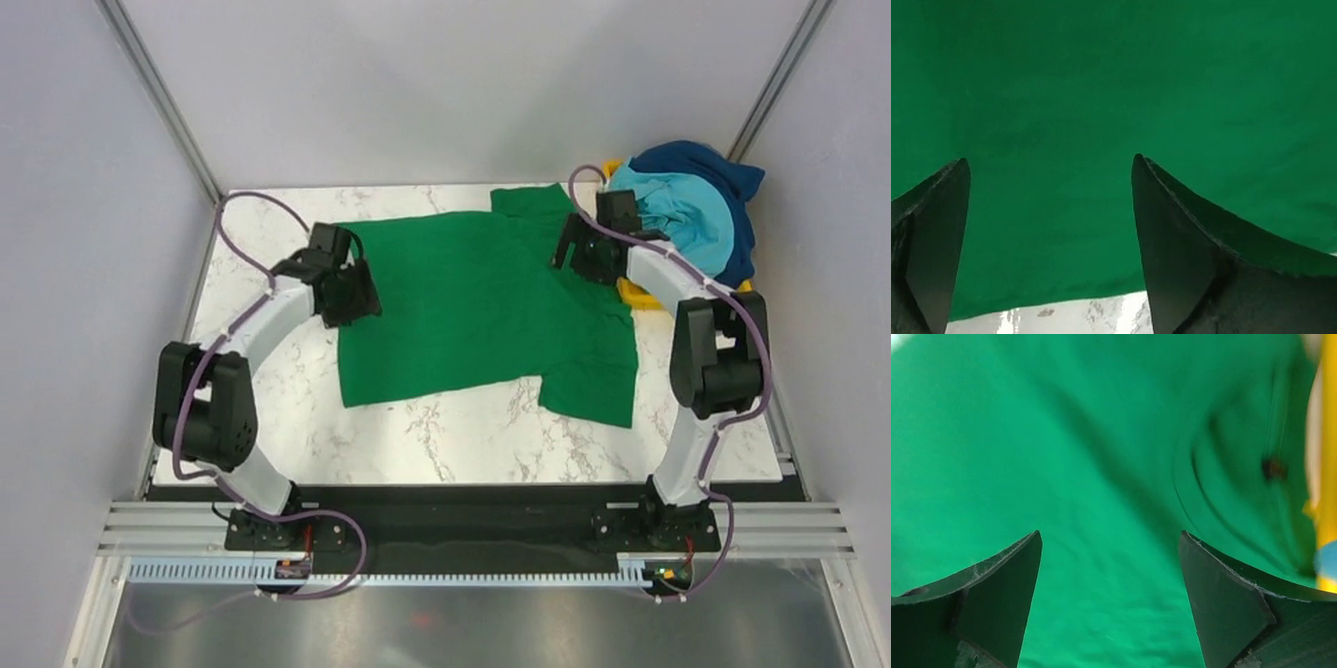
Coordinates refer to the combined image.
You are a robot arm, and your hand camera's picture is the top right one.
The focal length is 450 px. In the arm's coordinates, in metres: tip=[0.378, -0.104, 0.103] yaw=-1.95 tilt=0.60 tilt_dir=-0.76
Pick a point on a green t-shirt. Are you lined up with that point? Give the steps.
Green t-shirt: pixel (1138, 11)
Spot straight below the gripper: (1009, 100)
Error right in the image ≈ 0.067 m
Error up in the image ≈ 0.043 m
Image right, in the arm's axes = (cos(yaw), sin(yaw)) = (cos(-1.95), sin(-1.95)) = (-0.370, -0.929)
Image up, in the arm's axes = (-sin(yaw), cos(yaw)) = (0.929, -0.370)
Move = error right · image right + error up · image up = 0.067 · (-0.370, -0.929) + 0.043 · (0.929, -0.370) = (0.015, -0.078) m
Target = tip + move = (0.378, -0.104) + (0.015, -0.078) = (0.393, -0.182) m
Distance to move = √(0.015² + (-0.078)²) = 0.079 m
Lined up (within 0.02 m)? 0.079 ≥ 0.02, so no
